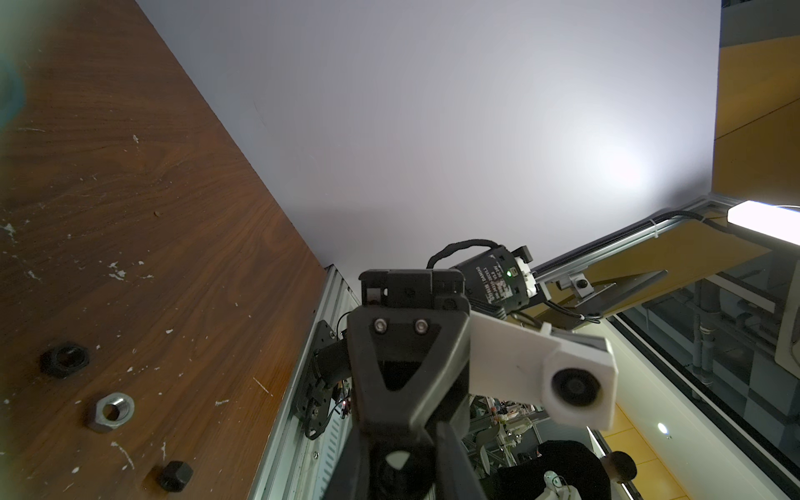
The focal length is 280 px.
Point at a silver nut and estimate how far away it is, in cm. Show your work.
Location: (115, 407)
Edges: (102, 398), (119, 426)
Size in pixels = sqrt((119 - 102)^2 + (426 - 398)^2) = 33 px
Actual size: about 2.4 cm
Depth = focal length * actual size / size in pixels = 280 * 2.4 / 33 = 20.4 cm
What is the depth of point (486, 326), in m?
0.151
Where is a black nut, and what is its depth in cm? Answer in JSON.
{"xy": [68, 361], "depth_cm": 20.5}
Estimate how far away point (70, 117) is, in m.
0.285
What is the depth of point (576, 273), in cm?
71.0
